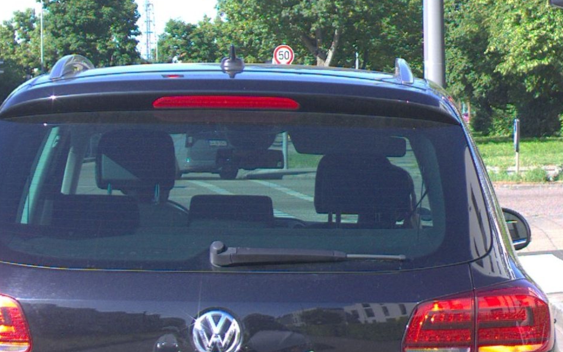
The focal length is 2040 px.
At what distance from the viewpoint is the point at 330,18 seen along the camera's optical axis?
79265 millimetres

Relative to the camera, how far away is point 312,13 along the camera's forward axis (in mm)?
68963

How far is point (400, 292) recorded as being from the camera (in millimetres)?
4730

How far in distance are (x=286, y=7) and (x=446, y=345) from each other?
63810 mm

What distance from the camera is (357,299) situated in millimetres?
4681

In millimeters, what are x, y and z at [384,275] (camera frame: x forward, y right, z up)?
(4798, 243, -233)

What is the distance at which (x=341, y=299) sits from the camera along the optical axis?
15.3ft

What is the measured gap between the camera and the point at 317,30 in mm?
69036

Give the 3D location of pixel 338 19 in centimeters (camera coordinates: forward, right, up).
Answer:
(6745, 189, 513)

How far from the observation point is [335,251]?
15.4 ft

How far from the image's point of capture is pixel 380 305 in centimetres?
471

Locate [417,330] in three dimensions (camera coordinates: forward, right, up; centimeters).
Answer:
(471, 31, -35)

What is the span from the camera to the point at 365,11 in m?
69.5
